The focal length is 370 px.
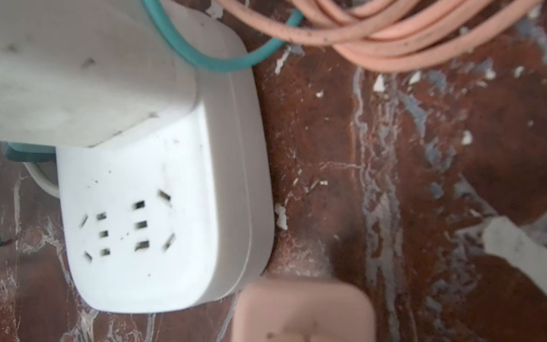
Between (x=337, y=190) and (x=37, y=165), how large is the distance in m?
0.209

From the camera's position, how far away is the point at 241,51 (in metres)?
0.131

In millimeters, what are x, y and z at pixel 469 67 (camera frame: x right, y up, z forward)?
(50, 24, 91)

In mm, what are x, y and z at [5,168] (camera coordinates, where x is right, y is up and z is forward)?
(-204, 2, 291)

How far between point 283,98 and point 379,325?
7.5 cm

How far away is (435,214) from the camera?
96 mm

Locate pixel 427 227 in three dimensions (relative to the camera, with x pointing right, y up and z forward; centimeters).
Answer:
(4.2, -1.4, 9.8)

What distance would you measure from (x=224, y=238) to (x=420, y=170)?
58 millimetres

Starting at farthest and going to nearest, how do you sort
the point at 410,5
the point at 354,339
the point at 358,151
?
the point at 358,151
the point at 410,5
the point at 354,339

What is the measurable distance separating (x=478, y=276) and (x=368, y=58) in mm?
59

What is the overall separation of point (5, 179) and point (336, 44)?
295 millimetres

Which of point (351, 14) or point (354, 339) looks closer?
point (354, 339)

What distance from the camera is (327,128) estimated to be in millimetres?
118

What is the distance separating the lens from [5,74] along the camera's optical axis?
76 mm

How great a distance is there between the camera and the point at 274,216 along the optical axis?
0.414 feet

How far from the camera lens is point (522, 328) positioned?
0.084 meters

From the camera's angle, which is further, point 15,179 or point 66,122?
point 15,179

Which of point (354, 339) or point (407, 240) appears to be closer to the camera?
point (354, 339)

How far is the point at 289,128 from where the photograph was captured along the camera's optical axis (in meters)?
0.127

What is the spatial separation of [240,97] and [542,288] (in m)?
0.097

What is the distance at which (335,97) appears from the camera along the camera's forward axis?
0.116 m

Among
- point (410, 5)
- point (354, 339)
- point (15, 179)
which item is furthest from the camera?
point (15, 179)

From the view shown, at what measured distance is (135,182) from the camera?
129 millimetres
